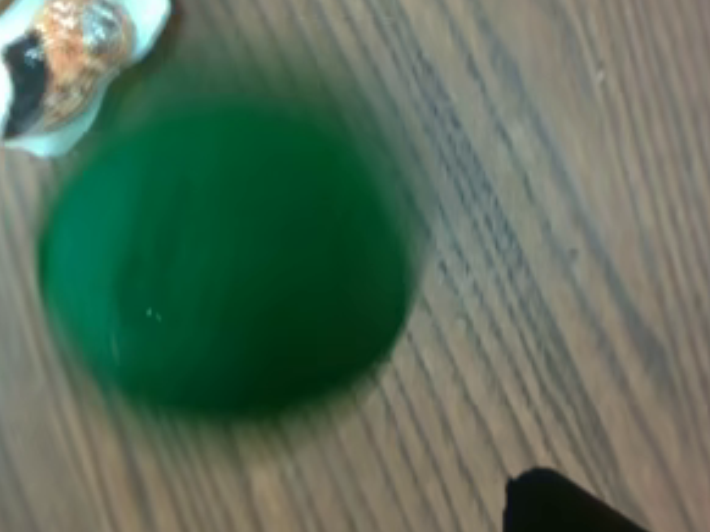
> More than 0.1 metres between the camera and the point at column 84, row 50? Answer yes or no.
yes
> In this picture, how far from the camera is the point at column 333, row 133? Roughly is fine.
roughly 0.22 metres
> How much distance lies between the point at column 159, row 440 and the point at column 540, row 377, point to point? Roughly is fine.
roughly 0.11 metres
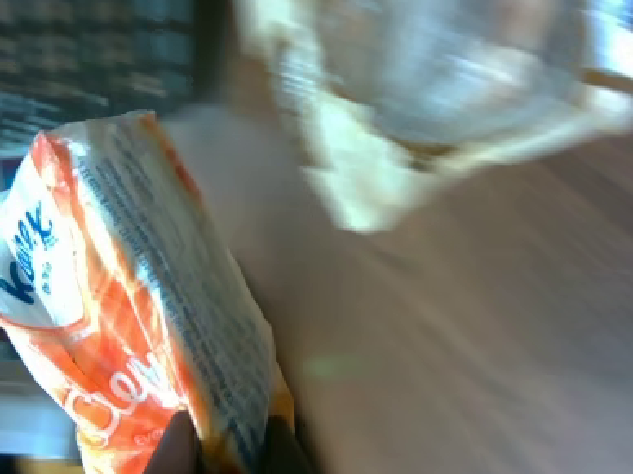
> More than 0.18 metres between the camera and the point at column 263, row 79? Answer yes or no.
yes
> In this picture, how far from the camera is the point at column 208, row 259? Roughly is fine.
roughly 0.10 metres
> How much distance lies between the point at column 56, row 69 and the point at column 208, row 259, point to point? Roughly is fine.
roughly 0.39 metres
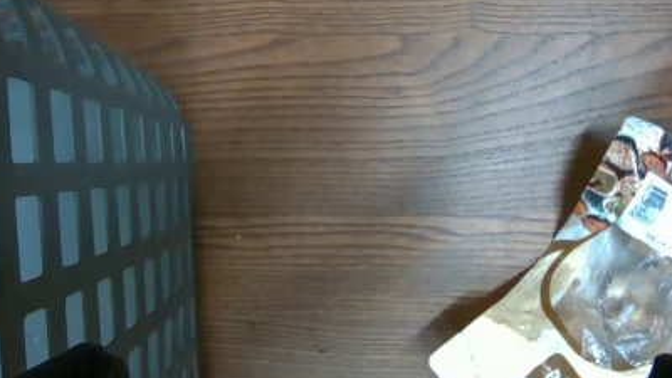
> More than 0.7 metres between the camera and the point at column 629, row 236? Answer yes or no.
no
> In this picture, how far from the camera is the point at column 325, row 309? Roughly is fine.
roughly 0.38 metres
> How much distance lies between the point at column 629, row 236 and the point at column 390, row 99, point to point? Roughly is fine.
roughly 0.17 metres
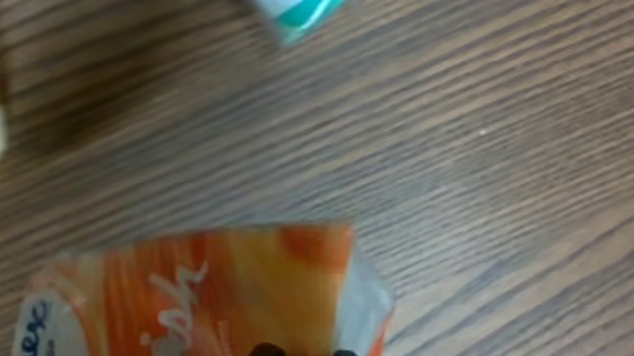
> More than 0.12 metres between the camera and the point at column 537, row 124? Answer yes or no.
yes
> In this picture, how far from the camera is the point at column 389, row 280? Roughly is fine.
roughly 0.21 metres
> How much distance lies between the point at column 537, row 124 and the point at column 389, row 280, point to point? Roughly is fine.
roughly 0.07 metres
